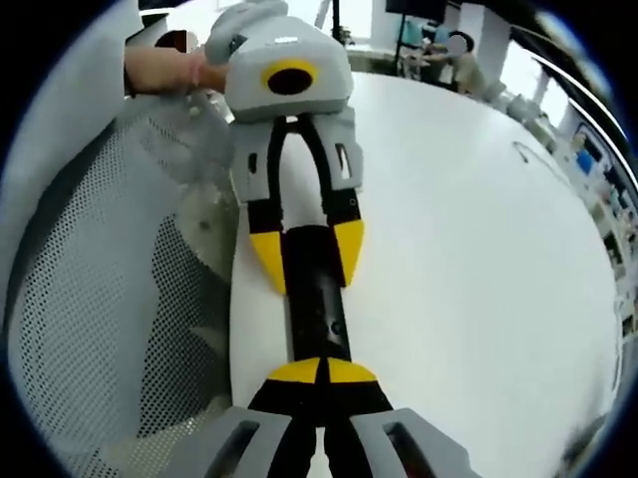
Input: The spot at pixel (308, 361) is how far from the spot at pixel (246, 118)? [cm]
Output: Around 15.5 cm
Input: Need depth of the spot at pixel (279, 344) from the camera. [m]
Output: Around 0.144 m
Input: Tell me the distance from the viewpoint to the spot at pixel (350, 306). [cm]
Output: Around 15.6 cm
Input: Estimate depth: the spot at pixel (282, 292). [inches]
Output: Around 5.9 in
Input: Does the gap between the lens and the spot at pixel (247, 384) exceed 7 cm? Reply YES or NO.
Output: YES
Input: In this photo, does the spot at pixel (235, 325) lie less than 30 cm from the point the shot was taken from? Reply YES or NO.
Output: YES
